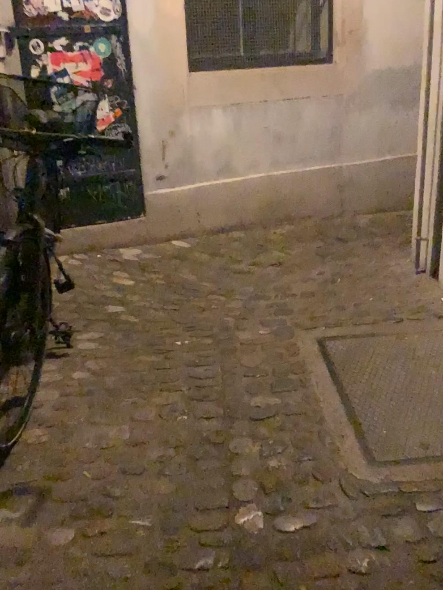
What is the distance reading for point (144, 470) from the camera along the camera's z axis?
2.18m

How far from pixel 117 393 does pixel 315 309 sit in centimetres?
107

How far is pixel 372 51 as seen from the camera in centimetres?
466

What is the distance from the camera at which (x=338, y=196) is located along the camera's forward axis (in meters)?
4.74

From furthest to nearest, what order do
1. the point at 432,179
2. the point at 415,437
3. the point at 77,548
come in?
the point at 432,179 → the point at 415,437 → the point at 77,548

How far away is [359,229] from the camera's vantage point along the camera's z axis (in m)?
4.52

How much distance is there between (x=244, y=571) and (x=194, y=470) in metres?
0.45

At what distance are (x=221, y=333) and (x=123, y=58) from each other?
167 centimetres

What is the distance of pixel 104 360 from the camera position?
2.84m

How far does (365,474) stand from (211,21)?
2.97 meters

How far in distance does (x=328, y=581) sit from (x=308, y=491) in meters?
0.35

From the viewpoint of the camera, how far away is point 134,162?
4014mm

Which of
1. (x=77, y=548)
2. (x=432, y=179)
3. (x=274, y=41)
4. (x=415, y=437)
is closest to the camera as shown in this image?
(x=77, y=548)

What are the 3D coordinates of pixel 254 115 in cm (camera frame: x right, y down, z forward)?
(20, -109, 438)

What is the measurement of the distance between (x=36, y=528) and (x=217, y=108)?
2936mm

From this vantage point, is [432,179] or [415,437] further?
[432,179]

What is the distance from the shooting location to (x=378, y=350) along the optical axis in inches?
110

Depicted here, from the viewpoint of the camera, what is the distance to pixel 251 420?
7.95 feet

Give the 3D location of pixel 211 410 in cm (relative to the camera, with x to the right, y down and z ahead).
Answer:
(-4, 40, 249)

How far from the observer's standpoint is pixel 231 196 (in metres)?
4.41

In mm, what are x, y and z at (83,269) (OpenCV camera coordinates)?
(-721, -131, 3784)

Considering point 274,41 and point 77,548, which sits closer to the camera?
point 77,548
